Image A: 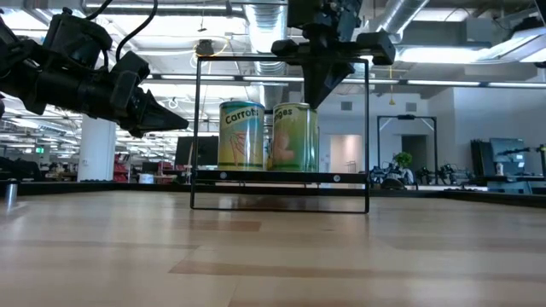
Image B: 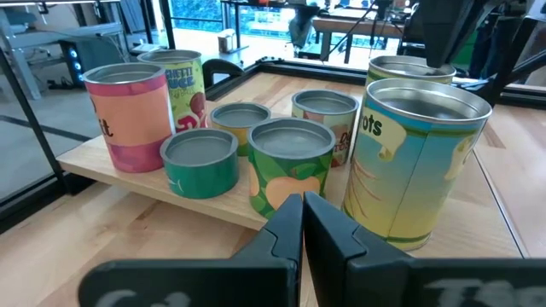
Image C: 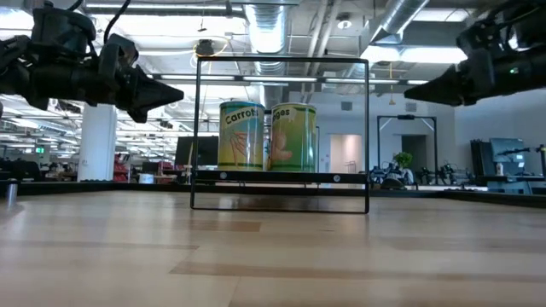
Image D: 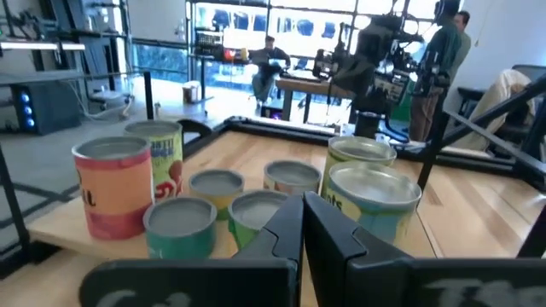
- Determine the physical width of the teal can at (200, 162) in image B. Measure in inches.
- About 2.3 inches across.
